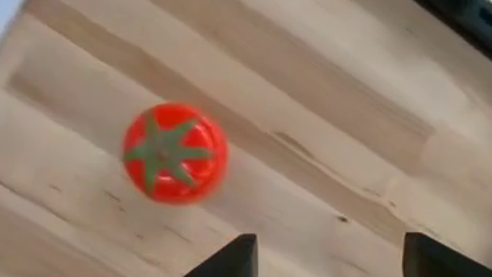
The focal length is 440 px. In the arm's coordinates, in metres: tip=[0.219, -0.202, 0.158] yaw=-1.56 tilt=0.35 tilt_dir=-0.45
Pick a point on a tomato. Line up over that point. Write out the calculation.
Tomato: at (174, 154)
Spot straight below the gripper: (268, 193)
Offset right in the image ≈ -0.053 m
Offset up in the image ≈ 0.025 m
Image right, in the arm's axes = (cos(yaw), sin(yaw)) = (cos(-1.56), sin(-1.56)) = (0.011, -1.000)
Image up, in the arm's axes = (-sin(yaw), cos(yaw)) = (1.000, 0.011)
Move = offset right * image right + offset up * image up = -0.053 * (0.011, -1.000) + 0.025 * (1.000, 0.011) = (0.024, 0.053) m
Goal = tip + move = (0.219, -0.202) + (0.024, 0.053) = (0.243, -0.149) m
Distance to move = sqrt(0.024^2 + 0.053^2) = 0.058 m
Already lined up (within 0.02 m)? 0.058 >= 0.02, so no
